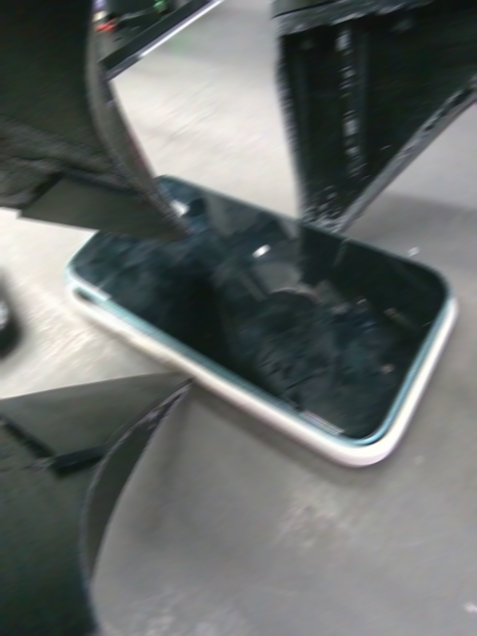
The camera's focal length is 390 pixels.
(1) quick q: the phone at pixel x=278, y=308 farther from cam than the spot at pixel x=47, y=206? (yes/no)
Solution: Yes.
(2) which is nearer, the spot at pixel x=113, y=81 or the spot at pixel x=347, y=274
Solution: The spot at pixel x=347, y=274.
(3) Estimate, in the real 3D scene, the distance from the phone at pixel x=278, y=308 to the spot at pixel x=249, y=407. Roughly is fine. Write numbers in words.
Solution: Thirty-seven millimetres.
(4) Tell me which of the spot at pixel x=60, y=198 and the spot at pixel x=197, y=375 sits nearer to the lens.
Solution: The spot at pixel x=60, y=198.
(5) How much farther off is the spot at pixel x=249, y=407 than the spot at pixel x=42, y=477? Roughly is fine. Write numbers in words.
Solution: Seventy-four millimetres.
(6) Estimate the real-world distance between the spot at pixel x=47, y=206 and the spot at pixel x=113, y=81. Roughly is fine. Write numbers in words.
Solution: Two hundred seventy-nine millimetres.
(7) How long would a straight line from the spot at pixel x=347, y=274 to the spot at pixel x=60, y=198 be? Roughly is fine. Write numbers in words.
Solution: Ninety-eight millimetres.
